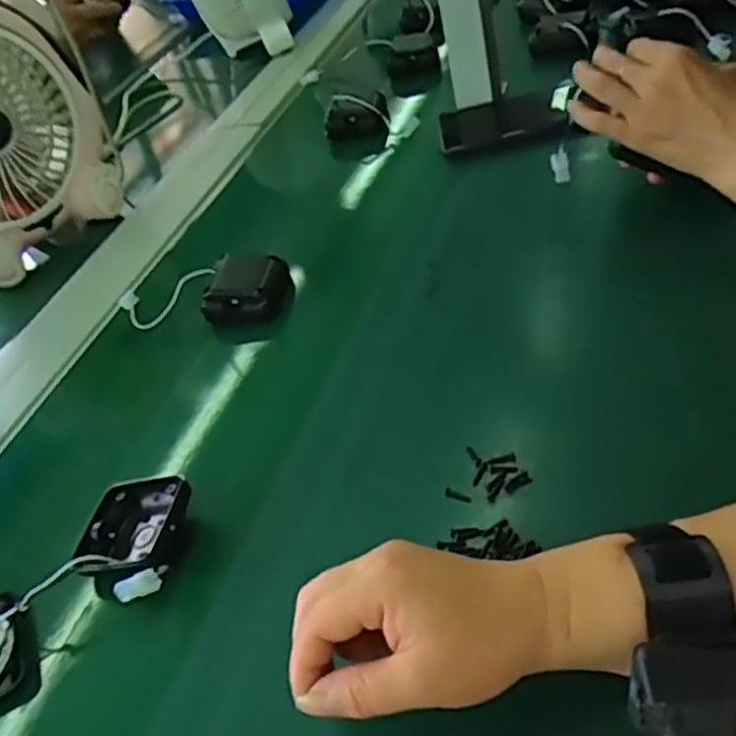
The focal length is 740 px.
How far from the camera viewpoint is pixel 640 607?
304mm

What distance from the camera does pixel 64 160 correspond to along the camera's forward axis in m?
0.85

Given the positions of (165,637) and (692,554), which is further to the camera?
(165,637)

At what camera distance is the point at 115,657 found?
0.43 metres

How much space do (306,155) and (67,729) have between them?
3.141ft

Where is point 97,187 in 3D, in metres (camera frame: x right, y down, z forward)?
(-0.302, -0.201, 0.828)

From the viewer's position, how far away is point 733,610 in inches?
11.90

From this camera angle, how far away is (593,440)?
96.0 cm

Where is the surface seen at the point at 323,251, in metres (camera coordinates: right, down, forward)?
(-0.084, -0.218, 1.387)

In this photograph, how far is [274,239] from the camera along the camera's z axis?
1375 millimetres

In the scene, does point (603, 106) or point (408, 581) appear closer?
point (408, 581)

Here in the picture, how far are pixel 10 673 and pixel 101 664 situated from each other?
5.9 centimetres

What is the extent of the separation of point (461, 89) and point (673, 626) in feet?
2.15

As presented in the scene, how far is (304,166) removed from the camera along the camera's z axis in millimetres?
1211

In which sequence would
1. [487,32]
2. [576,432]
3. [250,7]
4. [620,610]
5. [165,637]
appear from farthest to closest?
[250,7], [576,432], [487,32], [165,637], [620,610]

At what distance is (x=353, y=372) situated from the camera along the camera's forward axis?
991 mm

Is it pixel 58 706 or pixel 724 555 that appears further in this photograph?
pixel 58 706

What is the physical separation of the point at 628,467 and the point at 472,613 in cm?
73.0

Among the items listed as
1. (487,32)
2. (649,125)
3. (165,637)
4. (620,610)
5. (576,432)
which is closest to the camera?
(620,610)

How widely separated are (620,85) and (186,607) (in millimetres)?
469

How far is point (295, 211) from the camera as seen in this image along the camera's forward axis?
1.31 metres

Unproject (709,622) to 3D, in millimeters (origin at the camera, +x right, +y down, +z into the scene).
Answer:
(140, 104, 303)

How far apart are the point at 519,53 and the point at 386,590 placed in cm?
72.8
